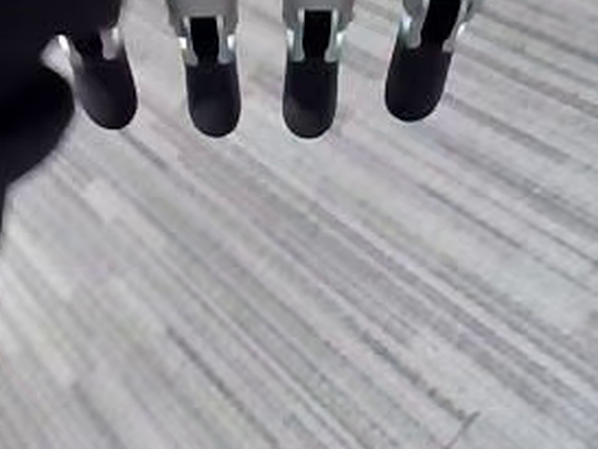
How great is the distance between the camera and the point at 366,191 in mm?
638

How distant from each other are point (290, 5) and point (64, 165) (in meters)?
0.748

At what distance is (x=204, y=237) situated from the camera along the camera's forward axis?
702mm

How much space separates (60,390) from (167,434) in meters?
0.154

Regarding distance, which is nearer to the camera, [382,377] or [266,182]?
[382,377]

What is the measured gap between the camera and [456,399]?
52.7cm

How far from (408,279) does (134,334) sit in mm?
290

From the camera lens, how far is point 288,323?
61.7 centimetres

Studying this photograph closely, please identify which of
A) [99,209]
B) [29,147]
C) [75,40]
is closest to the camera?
[29,147]

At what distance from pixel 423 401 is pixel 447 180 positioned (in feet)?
0.641

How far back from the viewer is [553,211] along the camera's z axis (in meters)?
0.555

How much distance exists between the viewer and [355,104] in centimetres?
68.4

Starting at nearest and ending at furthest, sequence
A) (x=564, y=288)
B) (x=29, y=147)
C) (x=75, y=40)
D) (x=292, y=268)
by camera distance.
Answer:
(x=29, y=147), (x=75, y=40), (x=564, y=288), (x=292, y=268)

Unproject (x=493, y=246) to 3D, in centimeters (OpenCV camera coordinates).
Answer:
(16.1, 1.9, 56.4)

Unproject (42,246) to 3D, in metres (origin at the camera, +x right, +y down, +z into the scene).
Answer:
(-0.303, 0.027, 0.813)

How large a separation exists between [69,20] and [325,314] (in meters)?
0.548

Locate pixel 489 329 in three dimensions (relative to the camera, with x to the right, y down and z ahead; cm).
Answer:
(15.2, 8.4, 53.8)

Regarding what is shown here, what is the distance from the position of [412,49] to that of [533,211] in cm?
44.1

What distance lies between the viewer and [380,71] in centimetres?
68.5

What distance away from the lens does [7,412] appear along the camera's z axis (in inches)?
28.79

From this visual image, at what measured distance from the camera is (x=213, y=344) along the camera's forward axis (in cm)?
64.3

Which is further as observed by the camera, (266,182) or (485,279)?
(266,182)

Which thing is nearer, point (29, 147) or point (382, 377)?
point (29, 147)
